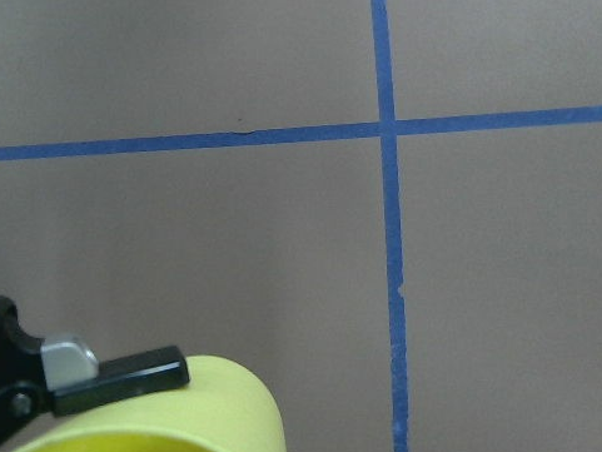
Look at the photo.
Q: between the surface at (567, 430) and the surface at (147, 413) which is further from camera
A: the surface at (567, 430)
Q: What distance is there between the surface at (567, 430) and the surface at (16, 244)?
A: 376 mm
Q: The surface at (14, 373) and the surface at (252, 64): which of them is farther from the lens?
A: the surface at (252, 64)
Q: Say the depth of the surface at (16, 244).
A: 402 mm
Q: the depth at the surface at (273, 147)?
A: 385 mm
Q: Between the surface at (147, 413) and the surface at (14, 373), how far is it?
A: 36 mm
